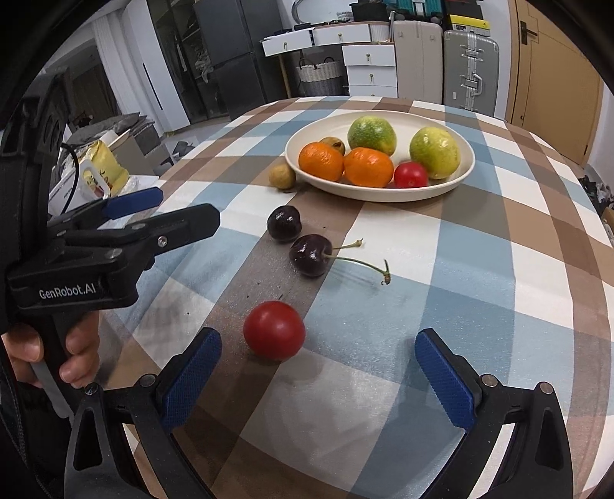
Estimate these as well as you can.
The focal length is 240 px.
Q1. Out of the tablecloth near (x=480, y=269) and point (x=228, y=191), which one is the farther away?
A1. point (x=228, y=191)

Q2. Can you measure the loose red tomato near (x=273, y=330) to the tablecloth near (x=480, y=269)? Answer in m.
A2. 0.151 m

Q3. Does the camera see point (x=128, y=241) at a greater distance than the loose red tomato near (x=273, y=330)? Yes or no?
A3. no

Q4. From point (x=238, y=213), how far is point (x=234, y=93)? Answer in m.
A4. 2.349 m

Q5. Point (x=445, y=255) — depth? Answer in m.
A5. 0.159 m

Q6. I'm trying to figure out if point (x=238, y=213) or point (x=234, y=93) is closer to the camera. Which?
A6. point (x=238, y=213)

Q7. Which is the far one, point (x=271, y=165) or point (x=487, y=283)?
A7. point (x=271, y=165)

